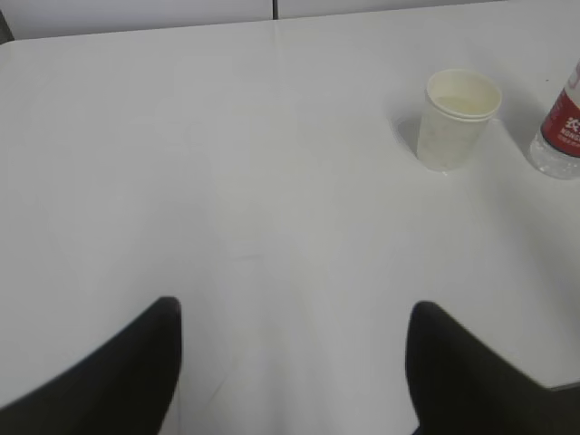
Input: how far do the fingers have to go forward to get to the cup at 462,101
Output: About 32.2 centimeters along the axis.
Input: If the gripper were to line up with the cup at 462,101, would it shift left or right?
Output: Confirmed: right.
